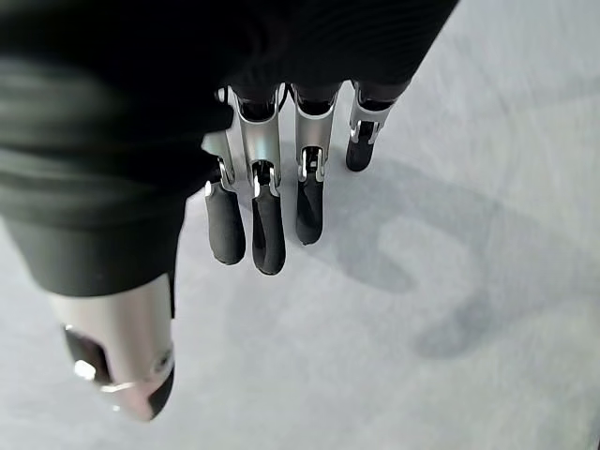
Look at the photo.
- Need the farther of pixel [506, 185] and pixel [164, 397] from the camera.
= pixel [506, 185]
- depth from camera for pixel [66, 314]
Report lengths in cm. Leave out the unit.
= 7
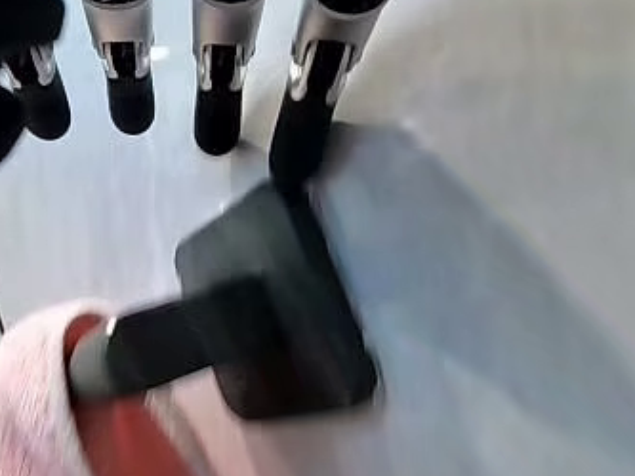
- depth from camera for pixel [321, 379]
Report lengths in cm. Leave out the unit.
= 17
